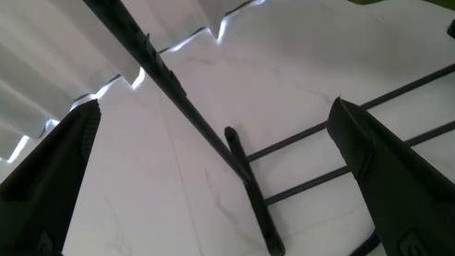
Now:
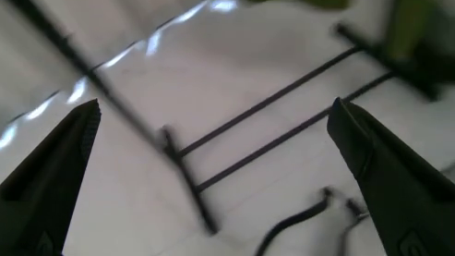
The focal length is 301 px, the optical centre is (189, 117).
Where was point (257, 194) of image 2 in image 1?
[335, 220]
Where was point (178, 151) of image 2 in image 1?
[244, 156]
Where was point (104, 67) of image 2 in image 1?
[168, 52]
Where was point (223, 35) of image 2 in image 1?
[304, 26]
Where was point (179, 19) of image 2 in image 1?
[252, 5]
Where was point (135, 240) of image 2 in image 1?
[191, 247]
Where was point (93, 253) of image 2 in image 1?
[147, 252]
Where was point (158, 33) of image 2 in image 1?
[226, 20]
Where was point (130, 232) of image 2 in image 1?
[186, 237]
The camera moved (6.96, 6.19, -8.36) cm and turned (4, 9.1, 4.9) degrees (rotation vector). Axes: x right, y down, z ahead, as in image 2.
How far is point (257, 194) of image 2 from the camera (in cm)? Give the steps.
In image 1: (335, 220)
Lens distortion: small
With the camera's turn undone = (335, 220) rotated by (-4, -9.1, -4.9) degrees = (291, 226)
Shift in x = 291 - 257 = 34 px
Pixels from centre = 291 - 189 = 102 px
Depth = (focal length * move right - pixels from centre * move ahead) / shift = (301 * 6.96 - 102 * (-8.36)) / 34 = (2094.96 - (-852.72)) / 34 = 2947.68 / 34 = 86.7 cm
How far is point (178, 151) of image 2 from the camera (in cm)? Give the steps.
In image 1: (244, 156)
Lens distortion: small
With the camera's turn undone = (244, 156) rotated by (-4, -9.1, -4.9) degrees = (200, 174)
Shift in y = 174 - 151 = 23 px
Pixels from centre = 174 - 117 = 57 px
Depth = (focal length * move down - pixels from centre * move ahead) / shift = (301 * 6.19 - 57 * (-8.36)) / 23 = (1863.19 - (-476.52)) / 23 = 2339.71 / 23 = 101.7 cm
